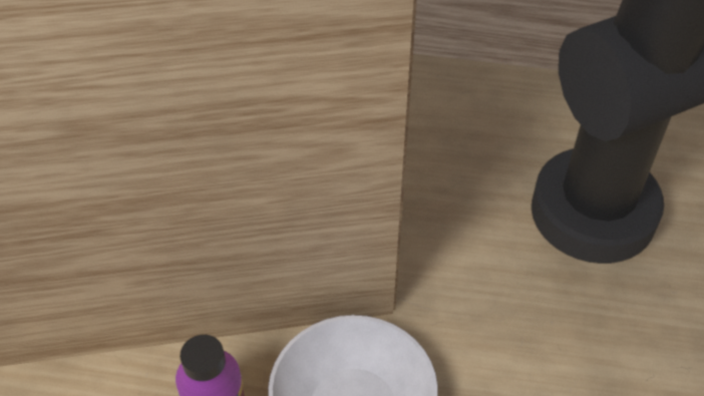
- What's the camera's distance to the bowl at (352, 391)?
- 72.0cm.
- How far is it from the bottle at (212, 392) over to the surface at (347, 280)?
- 14.6cm.
- Depth estimate for the bottle at (212, 392), please.
- 63.3cm.
- What's the depth to the surface at (314, 287)?
- 72.0cm.
